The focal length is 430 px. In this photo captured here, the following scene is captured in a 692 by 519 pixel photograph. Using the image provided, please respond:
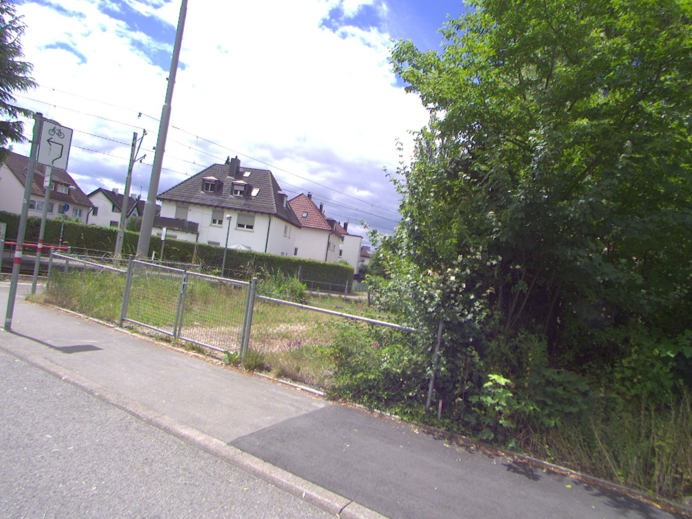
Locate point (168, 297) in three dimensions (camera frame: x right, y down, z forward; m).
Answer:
(-4.25, 0.88, 10.24)

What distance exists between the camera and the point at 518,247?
4.37 m

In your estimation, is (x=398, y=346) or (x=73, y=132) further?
(x=73, y=132)

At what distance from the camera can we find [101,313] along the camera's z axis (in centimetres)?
787

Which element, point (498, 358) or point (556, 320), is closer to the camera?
point (498, 358)

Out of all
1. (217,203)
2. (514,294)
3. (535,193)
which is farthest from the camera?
(217,203)

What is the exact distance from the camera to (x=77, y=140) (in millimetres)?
6771

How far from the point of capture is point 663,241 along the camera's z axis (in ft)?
15.7

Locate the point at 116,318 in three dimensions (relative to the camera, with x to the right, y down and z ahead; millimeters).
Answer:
(-4143, 1022, 7738)

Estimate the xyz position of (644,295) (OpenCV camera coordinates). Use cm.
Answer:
(347, 40, 491)

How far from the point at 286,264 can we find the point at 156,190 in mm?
19015

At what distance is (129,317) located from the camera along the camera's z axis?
7.94m

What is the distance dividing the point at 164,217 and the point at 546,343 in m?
42.5

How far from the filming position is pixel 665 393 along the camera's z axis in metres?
4.19

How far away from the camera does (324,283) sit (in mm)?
34366

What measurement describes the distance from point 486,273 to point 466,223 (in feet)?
1.86

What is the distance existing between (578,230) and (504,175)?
3.15ft

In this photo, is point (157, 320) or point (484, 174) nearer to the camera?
point (484, 174)

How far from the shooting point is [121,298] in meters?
8.83

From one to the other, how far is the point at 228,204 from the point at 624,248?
39.3 meters

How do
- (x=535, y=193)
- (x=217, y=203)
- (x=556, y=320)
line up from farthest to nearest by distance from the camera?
(x=217, y=203), (x=556, y=320), (x=535, y=193)

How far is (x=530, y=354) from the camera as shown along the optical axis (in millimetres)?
4617

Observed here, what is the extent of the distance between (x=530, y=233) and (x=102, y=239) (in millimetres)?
26514
